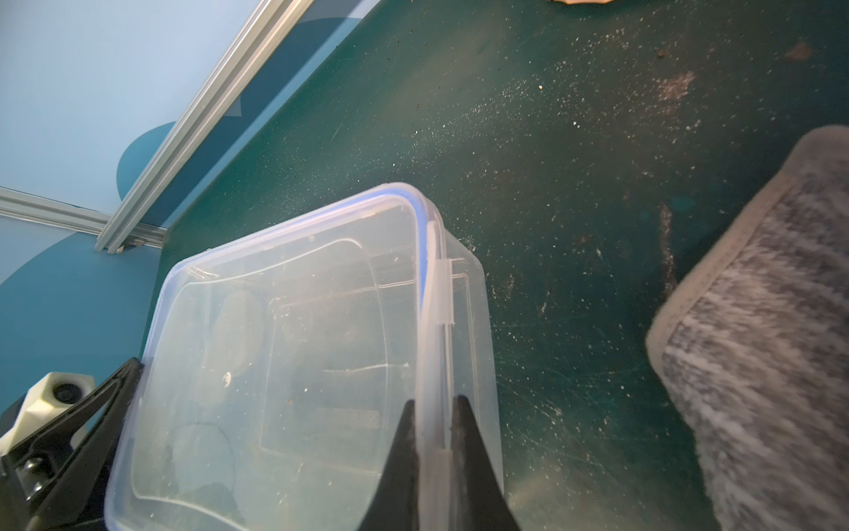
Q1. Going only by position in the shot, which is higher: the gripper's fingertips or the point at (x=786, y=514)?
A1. the gripper's fingertips

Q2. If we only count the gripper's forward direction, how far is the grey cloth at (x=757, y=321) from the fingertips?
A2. 1.5 cm

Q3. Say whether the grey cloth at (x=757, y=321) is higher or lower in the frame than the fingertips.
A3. higher

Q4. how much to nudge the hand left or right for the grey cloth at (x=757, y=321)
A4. right 10.7 cm

